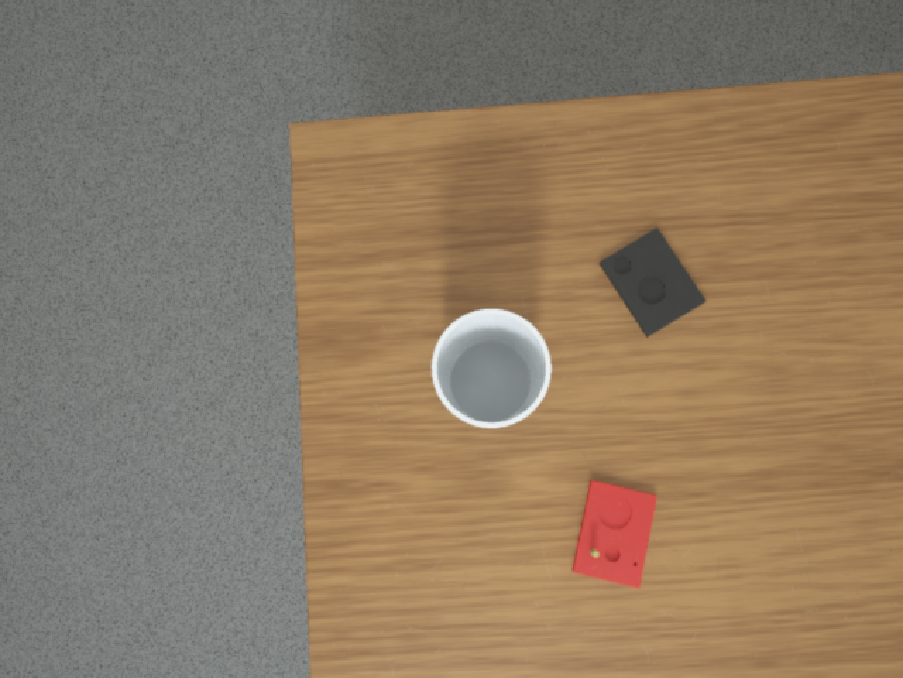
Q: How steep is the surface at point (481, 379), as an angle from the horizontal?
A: 0°.
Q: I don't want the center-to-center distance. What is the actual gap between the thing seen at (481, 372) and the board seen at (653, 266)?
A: 13 cm.
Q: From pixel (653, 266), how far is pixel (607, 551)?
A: 34 cm.
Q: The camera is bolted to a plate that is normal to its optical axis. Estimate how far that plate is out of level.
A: 8°.
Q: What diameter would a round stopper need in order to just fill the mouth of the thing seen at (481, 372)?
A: 10 cm.
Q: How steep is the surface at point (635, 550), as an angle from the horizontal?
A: 0°.
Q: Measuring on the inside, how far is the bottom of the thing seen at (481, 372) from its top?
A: 18 cm.
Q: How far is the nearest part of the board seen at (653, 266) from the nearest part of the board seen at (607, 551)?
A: 18 cm.
